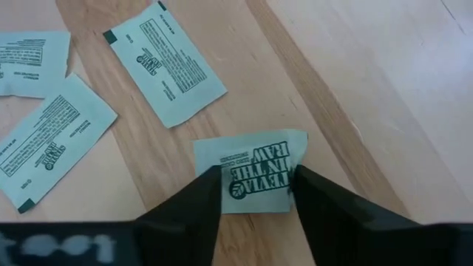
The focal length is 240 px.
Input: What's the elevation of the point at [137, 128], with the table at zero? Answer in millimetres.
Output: Its height is 0 millimetres.
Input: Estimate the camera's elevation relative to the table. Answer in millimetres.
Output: The camera is at 115 millimetres.
